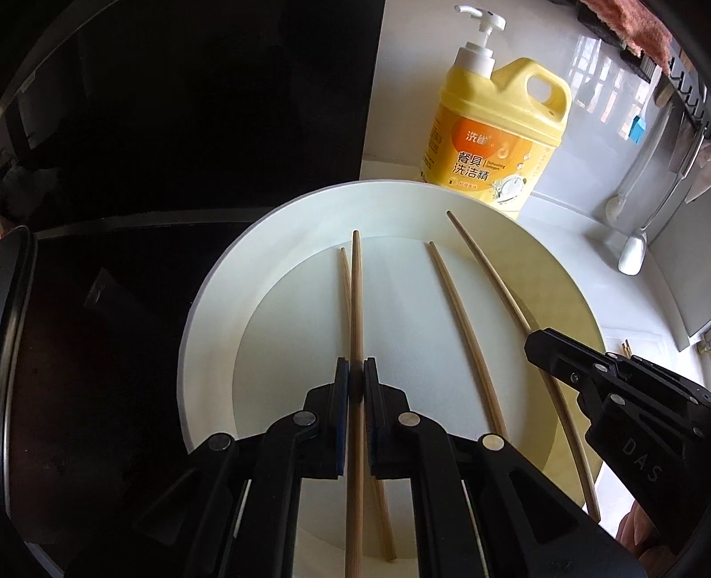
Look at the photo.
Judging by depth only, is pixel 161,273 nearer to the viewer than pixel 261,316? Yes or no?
no
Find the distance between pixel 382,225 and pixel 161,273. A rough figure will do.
around 228 mm
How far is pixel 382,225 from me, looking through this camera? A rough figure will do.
around 235 mm
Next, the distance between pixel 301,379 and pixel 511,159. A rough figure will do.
around 268 mm
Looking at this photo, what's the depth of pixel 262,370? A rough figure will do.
around 170 mm
